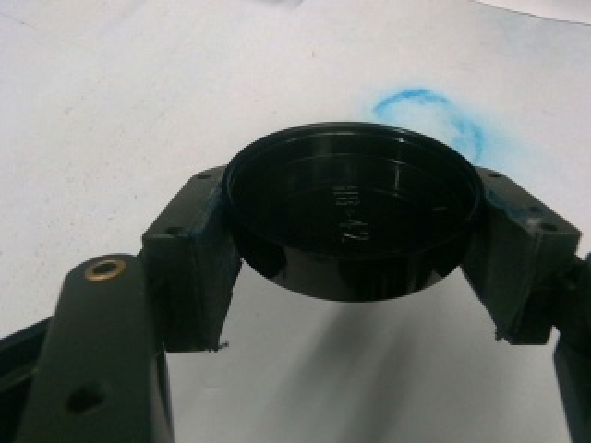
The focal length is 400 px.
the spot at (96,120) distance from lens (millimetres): 197
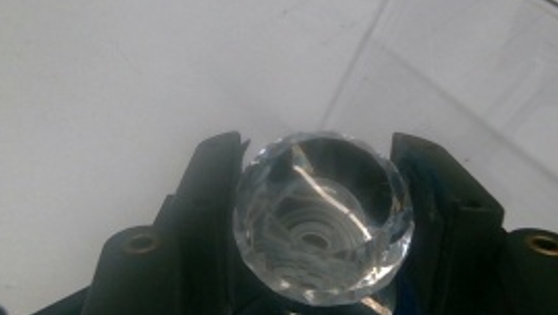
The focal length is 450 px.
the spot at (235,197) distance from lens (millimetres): 86
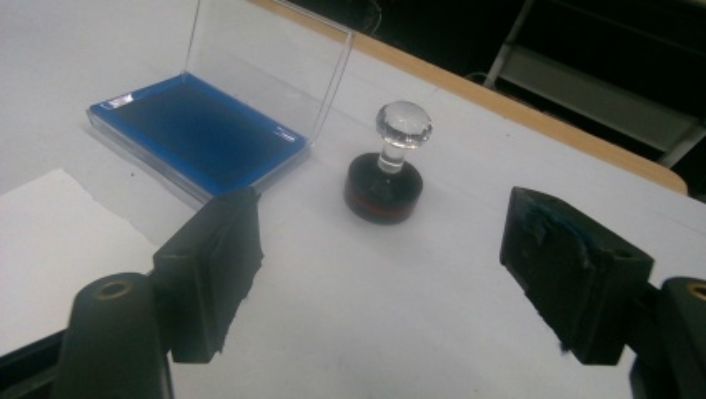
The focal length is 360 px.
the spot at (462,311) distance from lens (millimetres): 213
